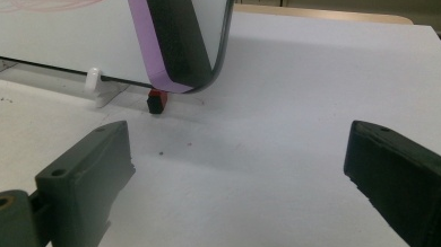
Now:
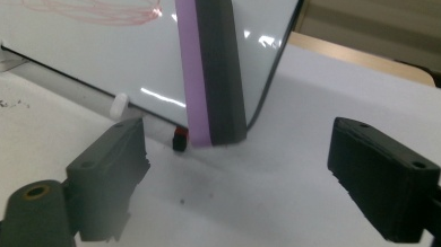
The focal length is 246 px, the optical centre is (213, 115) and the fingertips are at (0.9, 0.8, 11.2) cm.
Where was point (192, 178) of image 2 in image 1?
[170, 133]
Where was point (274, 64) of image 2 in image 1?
[226, 9]
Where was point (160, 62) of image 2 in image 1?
[124, 31]
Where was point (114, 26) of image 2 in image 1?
[78, 8]
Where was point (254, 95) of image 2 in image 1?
[214, 38]
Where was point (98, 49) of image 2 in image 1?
[67, 33]
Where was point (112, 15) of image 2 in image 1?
out of view
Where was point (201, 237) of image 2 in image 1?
[181, 179]
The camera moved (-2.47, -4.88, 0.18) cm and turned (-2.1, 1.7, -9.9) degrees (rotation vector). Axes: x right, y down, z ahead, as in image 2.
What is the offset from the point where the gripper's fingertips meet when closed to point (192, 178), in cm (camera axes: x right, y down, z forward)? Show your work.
In image 1: (170, 133)
Lens distortion: small
Without the rotation = (170, 133) rotated by (2.1, -1.7, 9.9) degrees = (161, 116)
Parallax in y = 116 - 178 = -62 px
Pixels from centre = 116 - 115 = 1 px
Depth = (focal length × move down - pixels from centre × move ahead) / parallax = (246 × (-4.88) - 1 × 0.18) / (-62) = (-1200.48 - 0.18) / (-62) = -1200.66 / (-62) = 19.4 cm
Right of the camera = (x - centre x) × depth / focal length = (192 - 213) × 19.4 / 246 = -1.7 cm
Down from the camera = (y - centre y) × depth / focal length = (178 - 115) × 19.4 / 246 = 5.0 cm
Offset = (right, down, depth) - fingertips = (-1.7, 5.0, 19.4) - (0.9, 0.8, 11.2) = (-2.6, 4.2, 8.2) cm
Between the fingers? no
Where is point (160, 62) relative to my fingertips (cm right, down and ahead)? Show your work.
In image 1: (124, 31)
Lens distortion: small
Without the rotation = (124, 31) rotated by (2.1, -1.7, 9.9) degrees = (131, 5)
Parallax in y = 5 - 62 = -57 px
Pixels from centre = 5 - 115 = -110 px
Depth = (focal length × move down - pixels from centre × move ahead) / parallax = (246 × (-4.88) - (-110) × 0.18) / (-57) = (-1200.48 - (-19.8)) / (-57) = -1180.68 / (-57) = 20.7 cm
Right of the camera = (x - centre x) × depth / focal length = (160 - 213) × 20.7 / 246 = -4.5 cm
Down from the camera = (y - centre y) × depth / focal length = (62 - 115) × 20.7 / 246 = -4.5 cm
Offset = (right, down, depth) - fingertips = (-4.5, -4.5, 20.7) - (0.9, 0.8, 11.2) = (-5.4, -5.3, 9.5) cm
Between the fingers? no
